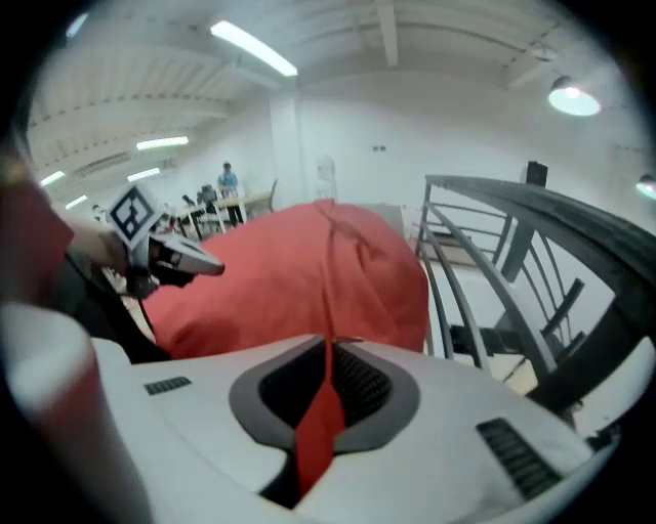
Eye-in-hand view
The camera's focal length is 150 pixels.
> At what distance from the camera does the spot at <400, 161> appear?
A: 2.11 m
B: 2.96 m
A
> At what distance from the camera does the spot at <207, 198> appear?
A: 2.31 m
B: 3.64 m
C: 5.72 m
B
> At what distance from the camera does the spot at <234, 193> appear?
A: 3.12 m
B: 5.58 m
A
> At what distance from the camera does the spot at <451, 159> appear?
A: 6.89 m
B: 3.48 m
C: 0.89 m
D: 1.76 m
D
